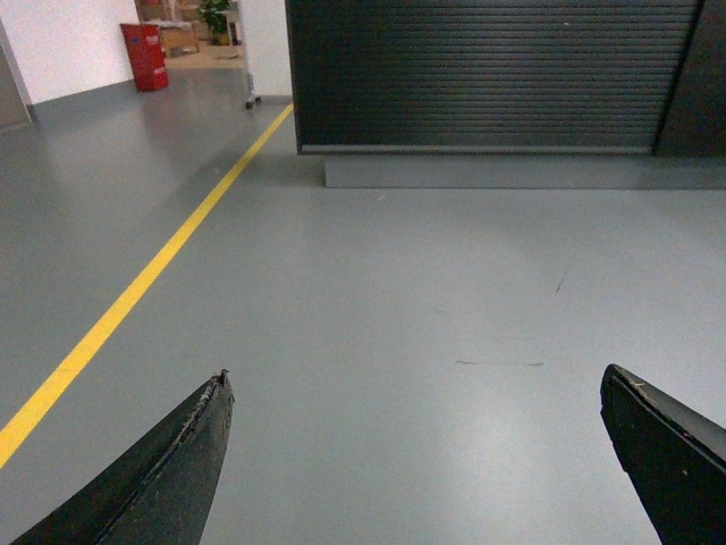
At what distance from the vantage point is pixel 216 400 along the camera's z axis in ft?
0.300

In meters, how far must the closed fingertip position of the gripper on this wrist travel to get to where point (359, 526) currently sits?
0.651

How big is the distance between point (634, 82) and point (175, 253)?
1624 millimetres

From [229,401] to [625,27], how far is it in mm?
1839

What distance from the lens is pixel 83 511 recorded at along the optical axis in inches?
2.51

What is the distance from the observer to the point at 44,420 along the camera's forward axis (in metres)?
0.813

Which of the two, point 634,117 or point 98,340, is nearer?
point 98,340

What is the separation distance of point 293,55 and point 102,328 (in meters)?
1.056

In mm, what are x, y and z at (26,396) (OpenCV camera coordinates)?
(-672, 226, 859)

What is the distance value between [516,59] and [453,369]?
3.795ft

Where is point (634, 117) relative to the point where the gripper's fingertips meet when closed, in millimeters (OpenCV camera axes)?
(916, -606, 1525)

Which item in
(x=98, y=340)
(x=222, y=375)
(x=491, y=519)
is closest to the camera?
(x=222, y=375)

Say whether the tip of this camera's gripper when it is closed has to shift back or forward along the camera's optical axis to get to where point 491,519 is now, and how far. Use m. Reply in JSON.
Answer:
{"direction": "forward", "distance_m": 0.566}

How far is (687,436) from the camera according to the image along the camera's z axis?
0.075 meters

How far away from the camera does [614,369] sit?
98 millimetres

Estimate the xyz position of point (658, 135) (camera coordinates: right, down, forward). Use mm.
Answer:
(1029, -528, 1655)

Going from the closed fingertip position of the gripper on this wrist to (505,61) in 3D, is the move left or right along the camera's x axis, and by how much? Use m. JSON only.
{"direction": "right", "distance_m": 0.427}

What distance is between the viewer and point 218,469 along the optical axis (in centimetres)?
9.3

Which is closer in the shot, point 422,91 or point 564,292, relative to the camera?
point 564,292

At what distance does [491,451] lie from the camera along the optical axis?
0.764 metres

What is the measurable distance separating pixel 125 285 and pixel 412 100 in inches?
43.32

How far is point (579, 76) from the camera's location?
5.127 feet

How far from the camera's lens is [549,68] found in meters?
1.551

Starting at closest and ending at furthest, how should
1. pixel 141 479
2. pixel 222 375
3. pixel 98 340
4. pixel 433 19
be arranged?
1. pixel 141 479
2. pixel 222 375
3. pixel 98 340
4. pixel 433 19

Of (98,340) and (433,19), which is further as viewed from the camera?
(433,19)

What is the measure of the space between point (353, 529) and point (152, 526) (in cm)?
66.4

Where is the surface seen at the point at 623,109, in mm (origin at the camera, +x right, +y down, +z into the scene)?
(877, -607, 1612)
